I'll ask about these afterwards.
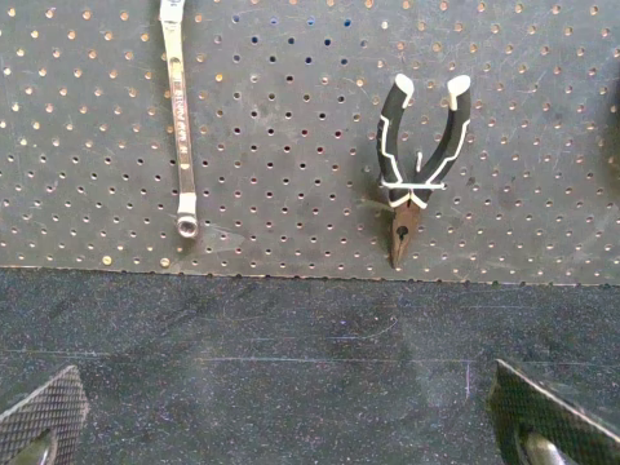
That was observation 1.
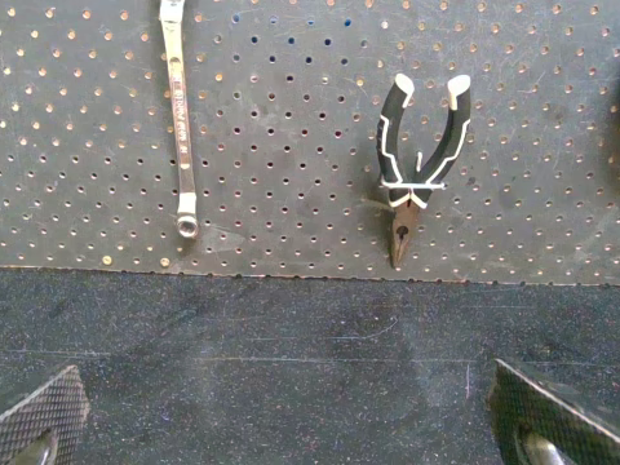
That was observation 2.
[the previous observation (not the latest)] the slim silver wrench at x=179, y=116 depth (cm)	30.4
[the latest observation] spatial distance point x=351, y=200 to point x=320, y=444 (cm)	18.7
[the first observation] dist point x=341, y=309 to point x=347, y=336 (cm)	3.1
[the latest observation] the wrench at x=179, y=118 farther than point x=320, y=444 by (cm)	6.1
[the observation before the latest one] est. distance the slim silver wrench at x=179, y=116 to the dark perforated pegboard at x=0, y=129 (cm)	14.3
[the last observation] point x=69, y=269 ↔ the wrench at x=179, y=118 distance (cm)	17.9
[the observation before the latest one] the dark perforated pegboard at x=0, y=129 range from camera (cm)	30.5
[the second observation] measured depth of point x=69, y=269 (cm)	36.3
